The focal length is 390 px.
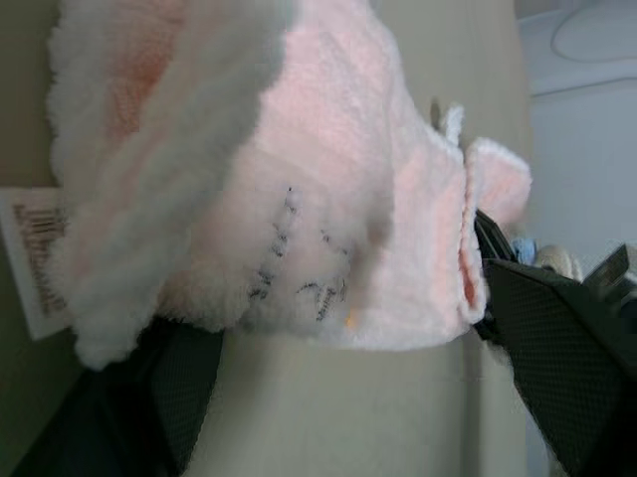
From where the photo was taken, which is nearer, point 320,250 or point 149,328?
point 149,328

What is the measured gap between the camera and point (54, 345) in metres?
0.073

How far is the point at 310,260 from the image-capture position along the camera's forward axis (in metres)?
0.090

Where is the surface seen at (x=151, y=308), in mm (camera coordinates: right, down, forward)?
(-26, 11, 62)

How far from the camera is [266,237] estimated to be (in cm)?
7.9

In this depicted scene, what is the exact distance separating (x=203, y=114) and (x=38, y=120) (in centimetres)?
3.4

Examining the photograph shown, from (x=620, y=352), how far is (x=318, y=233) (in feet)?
0.197

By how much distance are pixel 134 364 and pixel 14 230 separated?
0.035 metres

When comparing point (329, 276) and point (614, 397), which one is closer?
point (614, 397)

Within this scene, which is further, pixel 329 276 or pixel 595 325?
pixel 329 276

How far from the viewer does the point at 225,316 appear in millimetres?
71

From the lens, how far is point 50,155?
7.2cm

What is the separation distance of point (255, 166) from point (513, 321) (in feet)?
0.221

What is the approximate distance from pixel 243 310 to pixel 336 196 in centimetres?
3.9

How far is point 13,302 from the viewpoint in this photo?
69 millimetres

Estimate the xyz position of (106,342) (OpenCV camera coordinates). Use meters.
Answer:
(-0.033, 0.016, 0.060)

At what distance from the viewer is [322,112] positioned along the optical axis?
0.315ft

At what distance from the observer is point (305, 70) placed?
92 mm

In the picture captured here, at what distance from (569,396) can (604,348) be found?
0.013 m

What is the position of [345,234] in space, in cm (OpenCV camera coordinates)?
(0.7, -0.2, 10.2)

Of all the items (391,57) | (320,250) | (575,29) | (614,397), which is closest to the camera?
(614,397)

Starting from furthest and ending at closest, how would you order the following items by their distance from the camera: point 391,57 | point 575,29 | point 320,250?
point 575,29 → point 391,57 → point 320,250

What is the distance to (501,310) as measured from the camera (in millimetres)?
95
